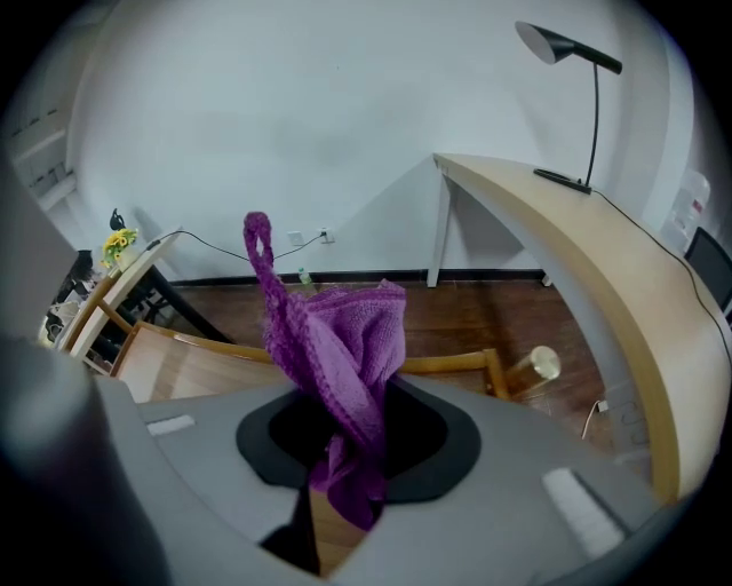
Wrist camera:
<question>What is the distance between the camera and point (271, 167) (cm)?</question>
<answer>The camera is 69.0 cm from point (271, 167).</answer>
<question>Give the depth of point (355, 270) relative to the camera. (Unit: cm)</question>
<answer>112.3 cm, roughly.</answer>
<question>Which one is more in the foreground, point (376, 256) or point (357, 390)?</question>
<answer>The closer one is point (357, 390).</answer>
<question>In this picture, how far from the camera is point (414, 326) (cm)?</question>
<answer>Depth: 90.3 cm.</answer>
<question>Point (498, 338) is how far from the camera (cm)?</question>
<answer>It's roughly 76.4 cm from the lens.</answer>
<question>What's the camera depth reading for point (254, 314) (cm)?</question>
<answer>It's roughly 112.7 cm from the lens.</answer>
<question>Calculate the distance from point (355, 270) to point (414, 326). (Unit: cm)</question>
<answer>Around 51.7 cm.</answer>
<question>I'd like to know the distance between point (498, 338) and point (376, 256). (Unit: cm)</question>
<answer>Roughly 82.8 cm in a straight line.</answer>
